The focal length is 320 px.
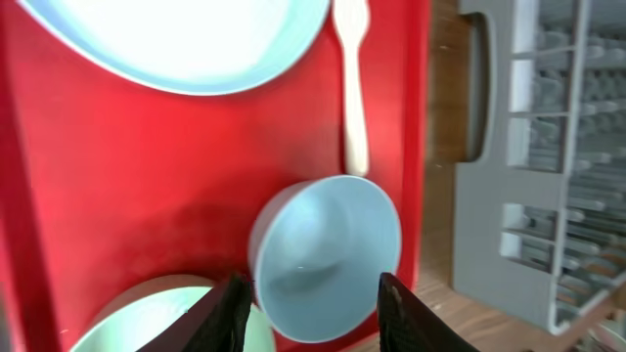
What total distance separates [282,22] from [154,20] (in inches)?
3.20

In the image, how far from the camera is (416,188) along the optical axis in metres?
0.30

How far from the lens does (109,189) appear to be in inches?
7.23

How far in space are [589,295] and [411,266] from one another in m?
0.22

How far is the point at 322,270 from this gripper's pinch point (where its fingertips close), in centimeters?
17.7

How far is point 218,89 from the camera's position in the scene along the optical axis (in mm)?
196

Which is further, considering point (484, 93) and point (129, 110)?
point (484, 93)

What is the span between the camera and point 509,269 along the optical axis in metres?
0.32

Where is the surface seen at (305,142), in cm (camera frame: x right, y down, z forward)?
(-0.6, -2.7, 24.5)

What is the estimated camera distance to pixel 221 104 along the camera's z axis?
8.23 inches

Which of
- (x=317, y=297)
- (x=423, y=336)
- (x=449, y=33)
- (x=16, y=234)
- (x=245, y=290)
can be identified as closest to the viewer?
(x=423, y=336)

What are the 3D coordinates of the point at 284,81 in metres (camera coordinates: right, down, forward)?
(-0.021, -0.069, 0.229)

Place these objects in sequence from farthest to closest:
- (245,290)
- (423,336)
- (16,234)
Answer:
(16,234) > (245,290) > (423,336)

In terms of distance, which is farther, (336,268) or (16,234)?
(336,268)

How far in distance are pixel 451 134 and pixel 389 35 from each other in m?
0.13

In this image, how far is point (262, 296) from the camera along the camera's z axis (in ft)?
0.65

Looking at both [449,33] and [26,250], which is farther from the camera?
[449,33]

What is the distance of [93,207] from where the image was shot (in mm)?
181

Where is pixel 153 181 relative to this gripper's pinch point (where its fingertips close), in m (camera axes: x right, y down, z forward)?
(-0.098, -0.031, 0.099)

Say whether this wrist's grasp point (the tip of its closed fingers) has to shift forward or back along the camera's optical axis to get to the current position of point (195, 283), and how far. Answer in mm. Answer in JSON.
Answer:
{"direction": "forward", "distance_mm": 98}

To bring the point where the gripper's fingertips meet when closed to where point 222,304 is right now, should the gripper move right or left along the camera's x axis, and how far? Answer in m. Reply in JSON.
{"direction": "left", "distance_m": 0.020}

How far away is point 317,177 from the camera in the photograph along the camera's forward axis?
255 millimetres

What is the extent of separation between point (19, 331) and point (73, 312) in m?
0.03

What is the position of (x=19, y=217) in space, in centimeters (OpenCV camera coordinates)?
(-15.0, 2.1, 16.1)

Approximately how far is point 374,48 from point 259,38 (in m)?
0.10

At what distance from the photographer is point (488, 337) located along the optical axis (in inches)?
17.48

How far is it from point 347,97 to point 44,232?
214 mm
